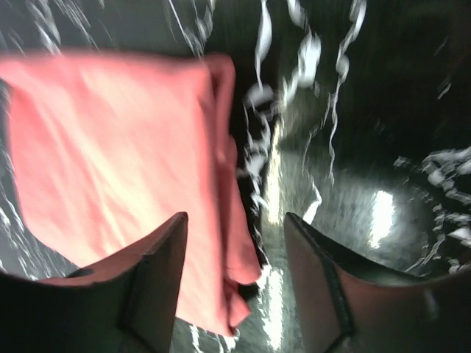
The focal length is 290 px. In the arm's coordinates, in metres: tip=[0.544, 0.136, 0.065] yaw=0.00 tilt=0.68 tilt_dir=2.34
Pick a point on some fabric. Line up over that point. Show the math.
Fabric: pixel (121, 143)
Going straight down, the gripper lands at: (273, 182)
Offset right in the image ≈ -0.099 m
Offset up in the image ≈ 0.022 m
Image right, in the arm's axes = (cos(yaw), sin(yaw)) = (cos(0.00), sin(0.00)) = (1.000, 0.000)
Image up, in the arm's axes = (-sin(yaw), cos(yaw)) = (0.000, 1.000)
Move = offset right * image right + offset up * image up = -0.099 * (1.000, 0.000) + 0.022 * (0.000, 1.000) = (-0.099, 0.022) m
New position = tip + move = (0.544, 0.136) + (-0.099, 0.022) = (0.445, 0.158) m
Distance to move = sqrt((-0.099)^2 + 0.022^2) = 0.101 m
Lined up before moving (within 0.02 m)? 0.101 >= 0.02, so no
